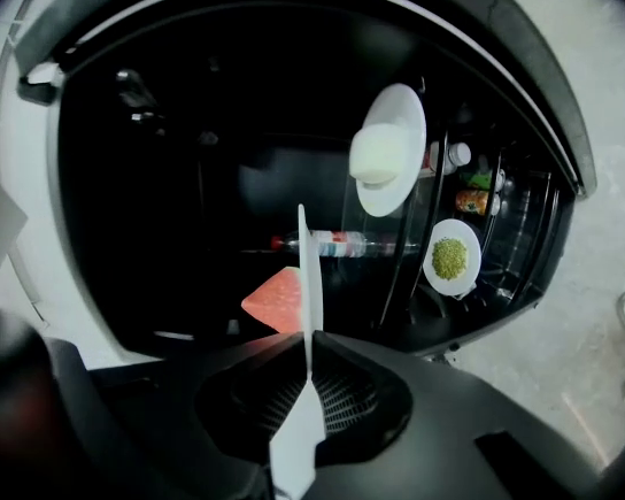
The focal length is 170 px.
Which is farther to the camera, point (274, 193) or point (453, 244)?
point (274, 193)

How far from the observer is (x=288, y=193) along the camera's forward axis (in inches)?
15.46

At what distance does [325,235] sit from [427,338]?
0.921ft

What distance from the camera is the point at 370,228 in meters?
0.429

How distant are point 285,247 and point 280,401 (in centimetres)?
33.3

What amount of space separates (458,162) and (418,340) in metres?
0.307

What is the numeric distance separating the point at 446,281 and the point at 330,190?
326 mm

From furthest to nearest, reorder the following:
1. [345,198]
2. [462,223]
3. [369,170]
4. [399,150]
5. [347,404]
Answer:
[345,198]
[462,223]
[369,170]
[399,150]
[347,404]

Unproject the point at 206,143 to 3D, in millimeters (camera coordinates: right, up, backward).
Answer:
(-180, 180, -238)

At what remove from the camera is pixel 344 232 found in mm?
409

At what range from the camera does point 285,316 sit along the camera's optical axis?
14.2 centimetres

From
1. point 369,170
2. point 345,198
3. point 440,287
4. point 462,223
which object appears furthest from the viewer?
point 345,198

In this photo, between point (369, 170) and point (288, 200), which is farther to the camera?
point (288, 200)

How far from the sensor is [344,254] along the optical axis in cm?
40.5

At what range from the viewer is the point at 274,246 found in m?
0.392

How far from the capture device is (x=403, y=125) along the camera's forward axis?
13.6 centimetres

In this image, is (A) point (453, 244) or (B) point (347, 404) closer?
(B) point (347, 404)

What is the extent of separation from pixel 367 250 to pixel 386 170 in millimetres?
271

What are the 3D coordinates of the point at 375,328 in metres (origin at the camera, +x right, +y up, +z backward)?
(0.090, -0.113, -0.231)

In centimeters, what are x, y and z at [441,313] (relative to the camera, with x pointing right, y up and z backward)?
(22.9, -11.3, -25.8)

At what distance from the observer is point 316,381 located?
0.100 m

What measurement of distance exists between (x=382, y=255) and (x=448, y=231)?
16.9 centimetres

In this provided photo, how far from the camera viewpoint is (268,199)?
392 mm
